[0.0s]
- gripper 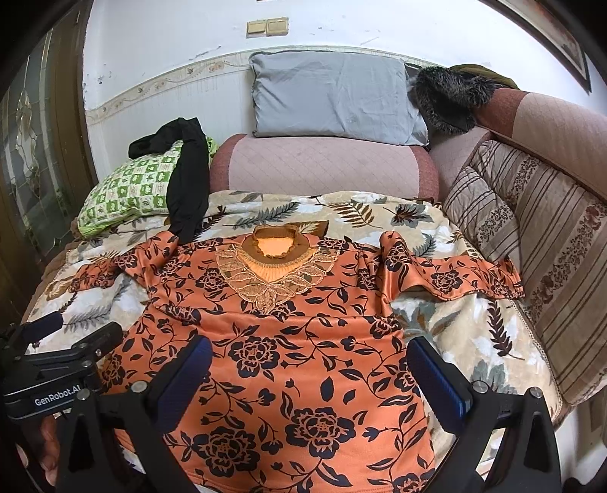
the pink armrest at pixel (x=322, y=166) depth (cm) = 71
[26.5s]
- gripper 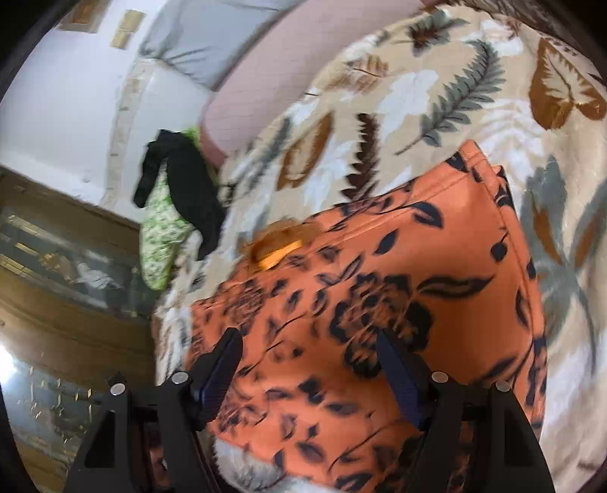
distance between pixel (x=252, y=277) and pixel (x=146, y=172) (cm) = 66
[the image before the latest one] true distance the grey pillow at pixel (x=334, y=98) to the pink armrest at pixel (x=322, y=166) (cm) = 28
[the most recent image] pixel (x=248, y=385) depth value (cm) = 19
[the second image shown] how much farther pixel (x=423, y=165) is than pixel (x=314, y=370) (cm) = 3
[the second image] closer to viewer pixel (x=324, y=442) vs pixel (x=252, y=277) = pixel (x=324, y=442)
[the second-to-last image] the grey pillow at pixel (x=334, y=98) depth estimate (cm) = 70
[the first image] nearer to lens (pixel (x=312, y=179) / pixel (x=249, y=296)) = pixel (x=249, y=296)
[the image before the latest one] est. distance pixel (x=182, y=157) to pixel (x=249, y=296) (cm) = 53
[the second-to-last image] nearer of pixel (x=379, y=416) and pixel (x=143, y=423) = pixel (x=143, y=423)
